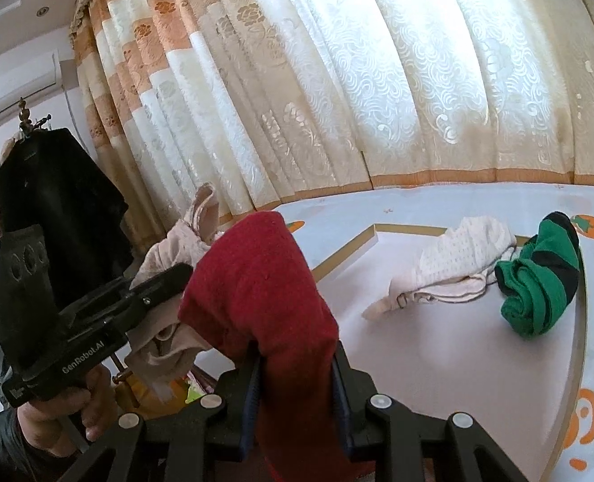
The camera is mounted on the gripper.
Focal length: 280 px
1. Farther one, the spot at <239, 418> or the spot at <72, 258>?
the spot at <72, 258>
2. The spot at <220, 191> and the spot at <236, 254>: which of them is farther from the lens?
the spot at <220, 191>
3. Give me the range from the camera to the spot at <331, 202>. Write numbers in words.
twenty-eight inches
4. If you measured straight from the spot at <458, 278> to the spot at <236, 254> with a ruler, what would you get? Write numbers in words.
eight inches
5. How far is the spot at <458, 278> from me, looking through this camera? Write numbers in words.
nine inches
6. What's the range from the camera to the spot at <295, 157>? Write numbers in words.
thirty inches
